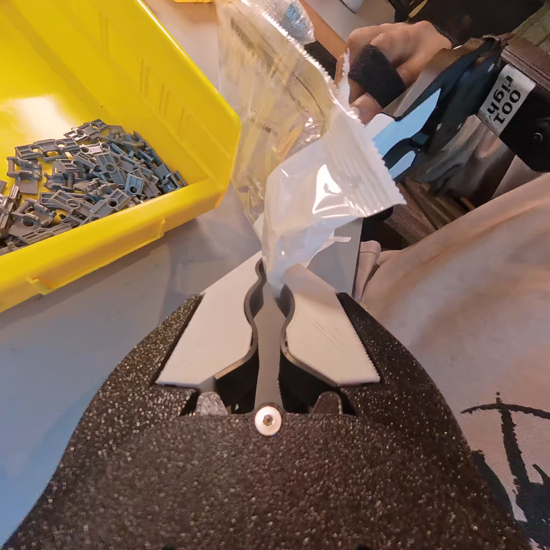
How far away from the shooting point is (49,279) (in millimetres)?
130

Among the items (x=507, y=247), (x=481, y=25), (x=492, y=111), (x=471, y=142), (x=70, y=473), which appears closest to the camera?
(x=70, y=473)

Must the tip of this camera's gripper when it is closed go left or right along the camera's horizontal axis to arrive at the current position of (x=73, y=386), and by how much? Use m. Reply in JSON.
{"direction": "left", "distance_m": 0.126}

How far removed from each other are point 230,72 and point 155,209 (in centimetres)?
9.6

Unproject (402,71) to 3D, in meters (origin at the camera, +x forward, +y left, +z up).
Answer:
(0.182, -0.101, 0.160)

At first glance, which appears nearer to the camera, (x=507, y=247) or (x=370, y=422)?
(x=370, y=422)

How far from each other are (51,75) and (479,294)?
0.443 metres

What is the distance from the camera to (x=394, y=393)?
2.43 inches

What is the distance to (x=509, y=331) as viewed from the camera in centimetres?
17.9

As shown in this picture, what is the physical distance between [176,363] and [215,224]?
19.4 cm

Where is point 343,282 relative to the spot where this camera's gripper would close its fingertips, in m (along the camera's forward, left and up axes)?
(0.151, -0.091, -0.024)

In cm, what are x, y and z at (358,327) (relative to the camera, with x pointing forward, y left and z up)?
(8.2, -3.0, -1.9)

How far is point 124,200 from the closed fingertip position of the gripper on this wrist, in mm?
118

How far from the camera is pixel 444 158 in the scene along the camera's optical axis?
0.306m

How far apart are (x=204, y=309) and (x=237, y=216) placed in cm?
18.9

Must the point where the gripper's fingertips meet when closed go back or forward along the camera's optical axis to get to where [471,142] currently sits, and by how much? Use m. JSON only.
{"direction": "forward", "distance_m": 0.144}

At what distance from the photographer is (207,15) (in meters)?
0.395

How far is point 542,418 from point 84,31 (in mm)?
456

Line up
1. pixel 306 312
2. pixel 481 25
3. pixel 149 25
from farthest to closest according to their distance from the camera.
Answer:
pixel 481 25, pixel 149 25, pixel 306 312

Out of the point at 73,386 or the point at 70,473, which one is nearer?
the point at 70,473

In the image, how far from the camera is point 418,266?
27.3 centimetres

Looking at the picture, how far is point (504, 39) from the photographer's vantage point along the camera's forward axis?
178 mm

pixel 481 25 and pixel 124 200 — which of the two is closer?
pixel 124 200

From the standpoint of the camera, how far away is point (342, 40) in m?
0.507

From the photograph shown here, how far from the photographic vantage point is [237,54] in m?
0.120

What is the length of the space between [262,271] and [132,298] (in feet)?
0.406

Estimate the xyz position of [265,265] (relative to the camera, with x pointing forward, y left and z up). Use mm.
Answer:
(110, 5, 5)
